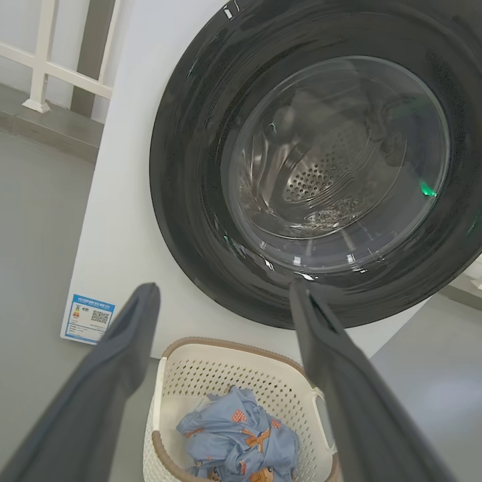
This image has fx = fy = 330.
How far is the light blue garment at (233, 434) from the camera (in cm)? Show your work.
Physical size ≈ 17.6 cm
Edge pixels: (182, 434), (296, 434)
Size in the image = 296 − 182 = 114 px
Distance = focal length × physical size / size in the image = 330 × 17.6 / 114 = 50.9 cm
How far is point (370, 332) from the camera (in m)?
0.626
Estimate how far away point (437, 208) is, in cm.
46.6
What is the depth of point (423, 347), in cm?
114.8
